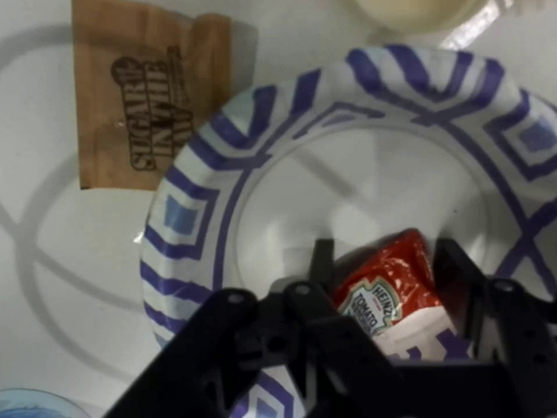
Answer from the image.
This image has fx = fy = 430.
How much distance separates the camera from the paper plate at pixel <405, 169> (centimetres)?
15.9 cm
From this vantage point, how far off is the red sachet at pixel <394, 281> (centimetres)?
16.5 cm
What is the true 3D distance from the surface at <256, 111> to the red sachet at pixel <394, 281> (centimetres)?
8.9 cm
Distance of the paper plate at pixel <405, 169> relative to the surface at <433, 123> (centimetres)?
2.3 cm
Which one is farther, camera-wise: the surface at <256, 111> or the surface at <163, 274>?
the surface at <163, 274>
